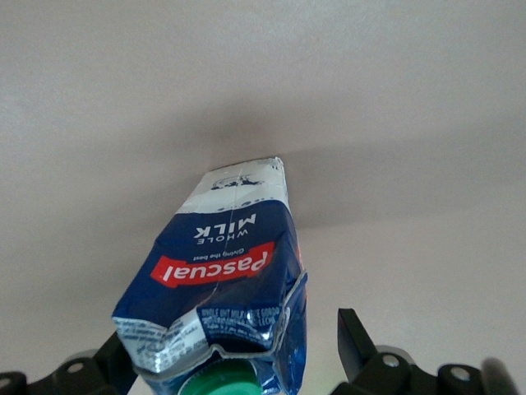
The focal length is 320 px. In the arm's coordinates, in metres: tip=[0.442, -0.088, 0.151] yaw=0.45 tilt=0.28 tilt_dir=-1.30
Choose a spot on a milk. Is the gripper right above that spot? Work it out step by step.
Milk: pixel (222, 271)
Going straight down, the gripper lands at: (260, 198)
Offset right in the picture ≈ -0.006 m
Offset up in the picture ≈ 0.037 m (measured in the arm's xy plane; from this camera angle, the point appears below the landing spot)
Picture right, in the arm's axes = (cos(yaw), sin(yaw)) = (cos(0.45), sin(0.45)) = (0.900, 0.435)
Picture up, in the arm's axes = (-sin(yaw), cos(yaw)) = (-0.435, 0.900)
Move = offset right × picture right + offset up × picture up = -0.006 × (0.900, 0.435) + 0.037 × (-0.435, 0.900) = (-0.021, 0.031) m
New position = tip + move = (0.442, -0.088) + (-0.021, 0.031) = (0.421, -0.057) m
Length of the move = √((-0.021)² + 0.031²) = 0.037 m
Lined up (within 0.02 m)? 0.037 ≥ 0.02, so no
